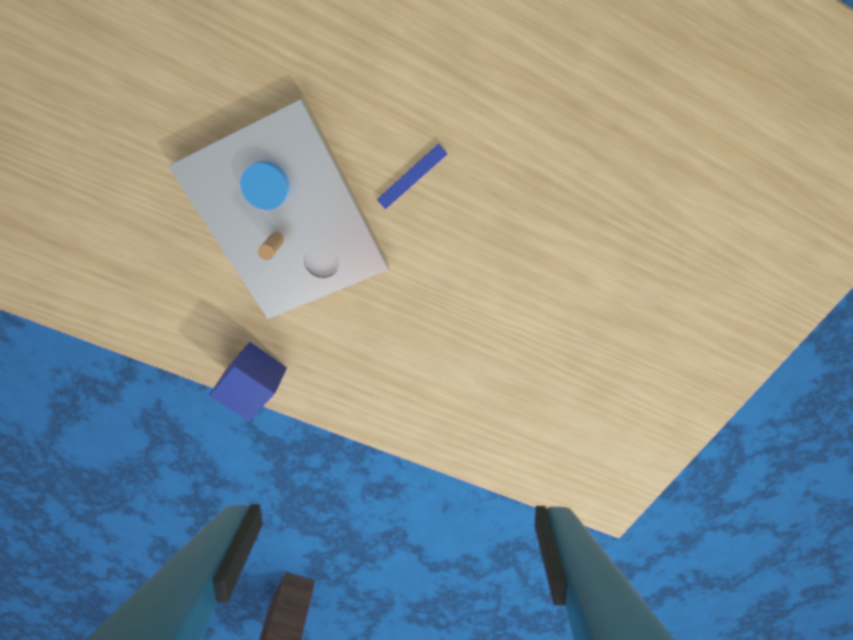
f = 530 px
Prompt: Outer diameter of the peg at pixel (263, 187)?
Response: 3.7 cm

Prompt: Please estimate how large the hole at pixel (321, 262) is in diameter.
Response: 3.0 cm

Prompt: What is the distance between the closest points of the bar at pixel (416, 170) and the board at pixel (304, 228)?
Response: 1.6 cm

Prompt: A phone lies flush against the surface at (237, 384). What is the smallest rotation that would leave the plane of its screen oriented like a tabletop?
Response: 0 deg

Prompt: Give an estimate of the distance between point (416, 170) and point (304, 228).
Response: 10.5 cm

